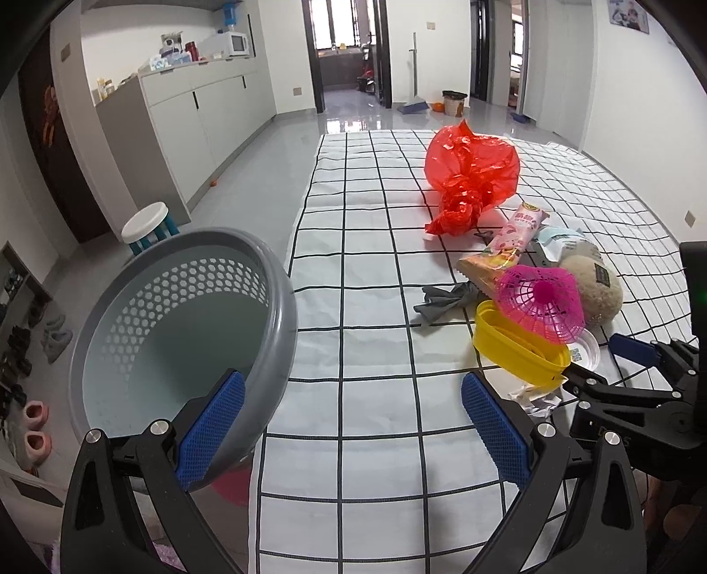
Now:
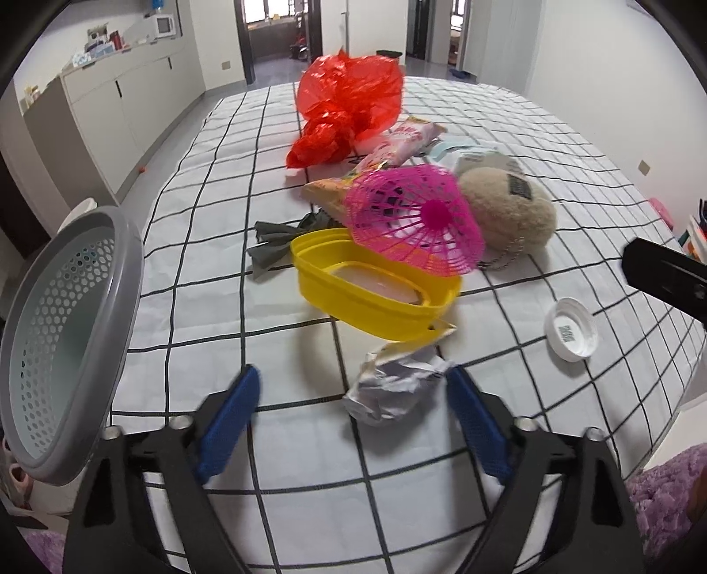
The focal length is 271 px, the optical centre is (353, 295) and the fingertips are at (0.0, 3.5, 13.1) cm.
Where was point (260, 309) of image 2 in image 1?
[428, 356]
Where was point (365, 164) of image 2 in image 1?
[497, 245]
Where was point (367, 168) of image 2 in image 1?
[502, 251]
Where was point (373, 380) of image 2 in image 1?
[528, 410]
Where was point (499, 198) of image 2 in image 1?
[589, 285]
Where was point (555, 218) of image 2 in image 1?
[622, 299]
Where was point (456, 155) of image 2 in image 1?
[559, 243]
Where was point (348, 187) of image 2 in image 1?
[496, 269]
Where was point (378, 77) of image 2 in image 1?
[501, 161]
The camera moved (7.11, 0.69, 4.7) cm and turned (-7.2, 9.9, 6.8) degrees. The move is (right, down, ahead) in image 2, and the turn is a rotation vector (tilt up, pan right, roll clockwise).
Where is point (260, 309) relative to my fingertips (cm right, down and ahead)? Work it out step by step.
In image 1: (428, 356)
Lens distortion: too large to triangulate
Estimated depth ≈ 13.8 cm
Right of the camera ≈ -5.0 cm
Down from the camera ≈ 0.7 cm
From the fingertips = (right, down, depth) - fingertips = (-5.0, 0.7, 13.8) - (0.0, 3.5, 13.1) = (-5.0, -2.8, 0.7) cm
Is that point where the fingertips would close? no
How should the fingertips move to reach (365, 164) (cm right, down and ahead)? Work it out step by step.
In image 1: (497, 245)
Lens distortion: too large to triangulate
Estimated depth ≈ 16.3 cm
Right of the camera ≈ 0.7 cm
Down from the camera ≈ -8.6 cm
From the fingertips = (right, down, depth) - fingertips = (0.7, -8.6, 16.3) - (0.0, 3.5, 13.1) = (0.7, -12.1, 3.2) cm
Is that point where the fingertips would close? no
